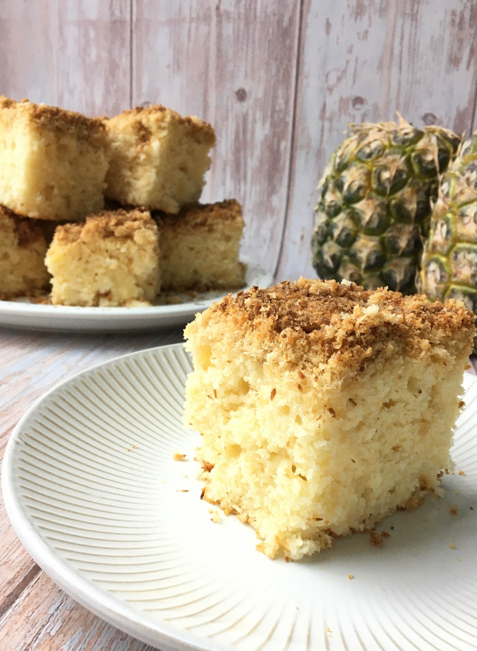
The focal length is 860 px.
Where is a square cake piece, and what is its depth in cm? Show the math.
Position in the image: (106, 260)
Edge pixels: (52, 276), (158, 245)
Span in pixels = √((158 − 52)² + (276 − 245)²) = 110 px
Physical span ≈ 6.8 cm
Depth = focal length × physical span ÷ span in pixels = 860 × 6.8 ÷ 110 = 53.2 cm
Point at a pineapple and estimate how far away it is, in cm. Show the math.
Position in the image: (379, 204)
Edge pixels: (349, 279), (410, 124)
Span in pixels = √((410 − 349)² + (279 − 124)²) = 167 px
Physical span ≈ 11.0 cm
Depth = focal length × physical span ÷ span in pixels = 860 × 11.0 ÷ 167 = 56.6 cm
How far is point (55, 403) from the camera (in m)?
0.395
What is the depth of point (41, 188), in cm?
54.7
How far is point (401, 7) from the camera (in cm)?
66.9
